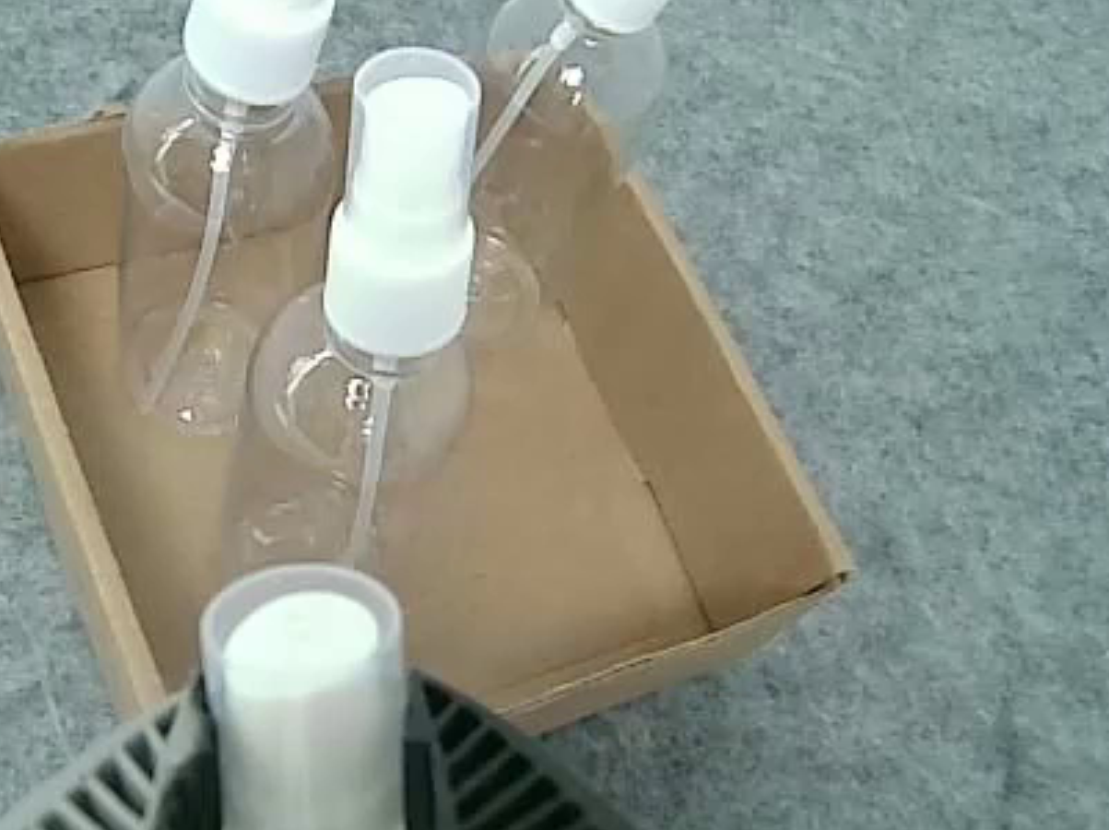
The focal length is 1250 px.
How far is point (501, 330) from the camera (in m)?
0.316
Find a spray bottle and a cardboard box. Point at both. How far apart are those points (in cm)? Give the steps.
Spray bottle: pixel (573, 51), depth ≈ 25.0 cm
Cardboard box: pixel (634, 529), depth ≈ 30.1 cm
Gap in the image plane ≈ 9.6 cm
Depth gap = 30.1 - 25.0 = 5.1 cm
Total distance = √(gap in the image plane² + depth gap²) = √(9.6² + 5.1²) = 10.9 cm
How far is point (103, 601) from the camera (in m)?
0.217
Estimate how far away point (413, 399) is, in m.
0.206
